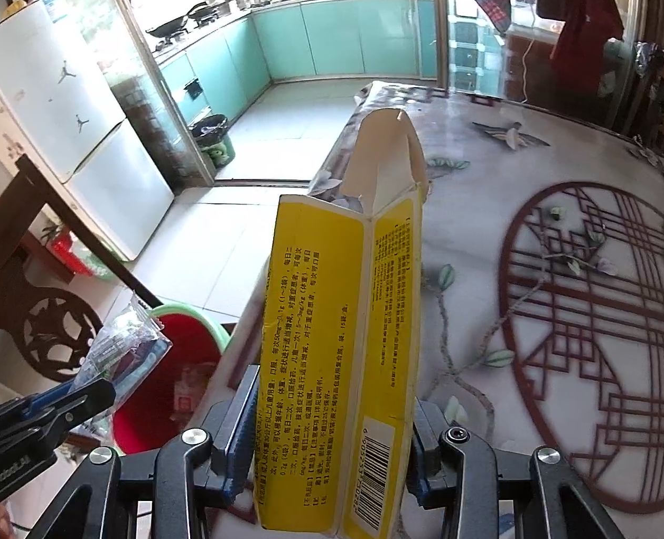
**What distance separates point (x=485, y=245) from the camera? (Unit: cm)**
Point (x=485, y=245) sits about 31.9 cm away.

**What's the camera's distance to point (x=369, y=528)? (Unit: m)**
The depth is 0.073 m.

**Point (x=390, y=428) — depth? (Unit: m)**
The camera is 0.078 m from point (x=390, y=428).

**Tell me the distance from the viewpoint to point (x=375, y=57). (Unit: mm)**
2129 mm.

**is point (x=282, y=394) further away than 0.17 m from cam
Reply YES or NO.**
NO.

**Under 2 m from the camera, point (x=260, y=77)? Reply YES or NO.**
NO.

